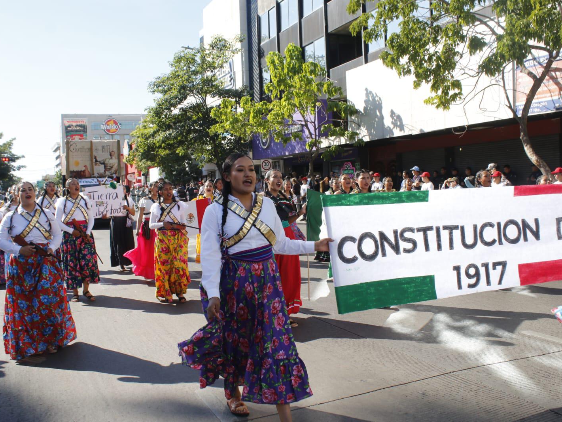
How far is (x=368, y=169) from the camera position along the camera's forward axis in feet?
79.8

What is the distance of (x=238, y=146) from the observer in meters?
29.9

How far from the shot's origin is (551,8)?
965 cm

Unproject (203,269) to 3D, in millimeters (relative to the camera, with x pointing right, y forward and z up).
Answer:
(-507, 3338, -383)

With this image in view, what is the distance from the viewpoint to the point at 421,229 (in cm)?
409

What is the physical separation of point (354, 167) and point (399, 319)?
18678mm

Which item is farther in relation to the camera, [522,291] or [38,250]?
[522,291]

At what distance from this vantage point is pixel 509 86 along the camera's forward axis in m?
14.6

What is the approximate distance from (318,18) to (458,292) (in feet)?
75.1

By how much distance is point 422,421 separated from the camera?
3497 millimetres

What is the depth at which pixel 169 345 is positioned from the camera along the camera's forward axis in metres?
5.39

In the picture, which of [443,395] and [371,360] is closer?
[443,395]

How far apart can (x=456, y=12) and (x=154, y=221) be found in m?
7.85

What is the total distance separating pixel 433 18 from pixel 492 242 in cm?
899

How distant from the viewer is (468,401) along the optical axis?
3.80 m

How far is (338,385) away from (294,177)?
2177 cm

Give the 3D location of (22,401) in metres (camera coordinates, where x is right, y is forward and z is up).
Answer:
(-2.06, 4.05, -1.52)

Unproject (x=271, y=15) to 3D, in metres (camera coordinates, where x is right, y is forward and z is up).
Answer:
(-0.56, 28.84, 11.01)

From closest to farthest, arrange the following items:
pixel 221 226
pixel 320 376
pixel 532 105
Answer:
pixel 221 226
pixel 320 376
pixel 532 105

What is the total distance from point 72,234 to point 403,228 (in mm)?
5481

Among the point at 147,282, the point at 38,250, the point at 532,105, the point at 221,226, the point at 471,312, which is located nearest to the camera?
the point at 221,226

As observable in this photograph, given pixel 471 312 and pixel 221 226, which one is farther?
pixel 471 312

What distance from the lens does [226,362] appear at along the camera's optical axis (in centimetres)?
352
